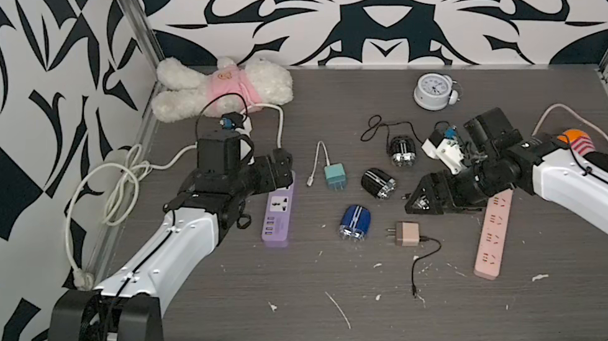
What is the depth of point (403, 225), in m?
0.920
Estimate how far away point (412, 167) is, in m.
1.023
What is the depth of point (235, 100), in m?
1.029
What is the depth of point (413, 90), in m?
1.153
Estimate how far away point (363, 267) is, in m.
0.900
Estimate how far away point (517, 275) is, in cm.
87.6
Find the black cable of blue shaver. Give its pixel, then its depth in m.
(423, 237), 0.921 m
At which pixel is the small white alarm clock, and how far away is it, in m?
(433, 92), 1.124 m
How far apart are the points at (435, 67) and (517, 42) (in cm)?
21.8
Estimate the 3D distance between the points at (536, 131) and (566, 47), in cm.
28.0
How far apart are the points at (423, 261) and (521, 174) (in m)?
0.346
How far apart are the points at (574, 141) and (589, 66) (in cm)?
36.8
